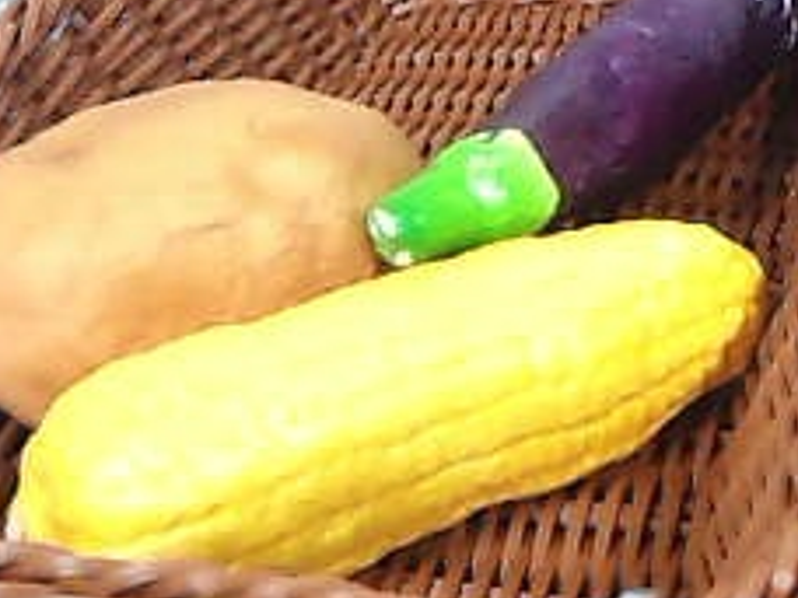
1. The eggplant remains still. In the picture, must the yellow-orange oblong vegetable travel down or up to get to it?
up
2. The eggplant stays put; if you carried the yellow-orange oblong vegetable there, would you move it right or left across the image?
right
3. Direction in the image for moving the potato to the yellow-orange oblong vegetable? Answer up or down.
down
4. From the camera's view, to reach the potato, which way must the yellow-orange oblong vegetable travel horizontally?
left
